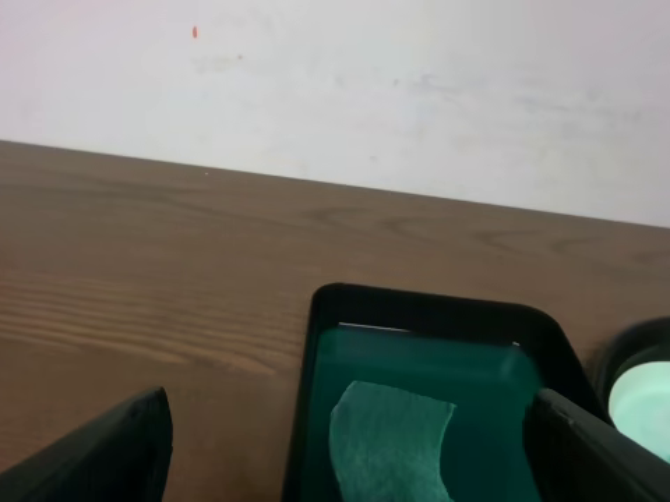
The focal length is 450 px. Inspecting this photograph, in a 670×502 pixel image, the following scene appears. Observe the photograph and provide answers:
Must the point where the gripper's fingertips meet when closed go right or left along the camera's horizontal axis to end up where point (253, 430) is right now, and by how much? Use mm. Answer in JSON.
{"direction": "left", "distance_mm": 52}

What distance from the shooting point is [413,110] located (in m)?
0.563

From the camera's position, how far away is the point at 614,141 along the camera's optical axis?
1.850ft

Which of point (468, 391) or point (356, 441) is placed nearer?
point (356, 441)

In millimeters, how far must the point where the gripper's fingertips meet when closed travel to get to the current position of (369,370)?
236

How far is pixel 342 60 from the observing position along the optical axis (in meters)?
0.539

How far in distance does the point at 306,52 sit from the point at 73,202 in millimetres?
312

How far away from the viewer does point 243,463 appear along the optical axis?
258 millimetres

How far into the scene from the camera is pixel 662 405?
315mm

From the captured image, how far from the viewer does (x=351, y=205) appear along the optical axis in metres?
0.562

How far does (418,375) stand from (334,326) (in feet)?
0.249

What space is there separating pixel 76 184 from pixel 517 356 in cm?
50.3

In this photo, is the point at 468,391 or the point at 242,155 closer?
the point at 468,391

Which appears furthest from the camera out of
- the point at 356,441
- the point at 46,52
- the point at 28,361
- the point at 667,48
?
the point at 46,52

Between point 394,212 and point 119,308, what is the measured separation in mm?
328

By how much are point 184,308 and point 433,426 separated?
0.698 feet

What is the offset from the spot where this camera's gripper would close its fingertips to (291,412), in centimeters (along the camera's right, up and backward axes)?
(-3.0, -6.9, -19.6)

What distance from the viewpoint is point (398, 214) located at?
1.828 ft

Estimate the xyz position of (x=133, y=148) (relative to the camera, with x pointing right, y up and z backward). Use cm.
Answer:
(-27.1, 13.8, -61.7)

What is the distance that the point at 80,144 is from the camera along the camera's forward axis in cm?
61.9

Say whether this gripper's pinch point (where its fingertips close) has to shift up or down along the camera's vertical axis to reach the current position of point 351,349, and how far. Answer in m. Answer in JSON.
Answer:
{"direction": "down", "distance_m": 0.040}

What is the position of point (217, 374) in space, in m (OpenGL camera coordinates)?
(-0.080, -0.084, -0.310)

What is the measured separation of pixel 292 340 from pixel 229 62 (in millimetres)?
373

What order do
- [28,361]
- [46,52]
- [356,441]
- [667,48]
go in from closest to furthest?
[356,441]
[28,361]
[667,48]
[46,52]

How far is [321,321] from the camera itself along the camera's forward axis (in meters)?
0.357

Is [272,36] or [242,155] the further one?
[242,155]

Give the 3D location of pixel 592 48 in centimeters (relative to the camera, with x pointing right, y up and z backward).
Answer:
(29.8, 23.4, -51.0)
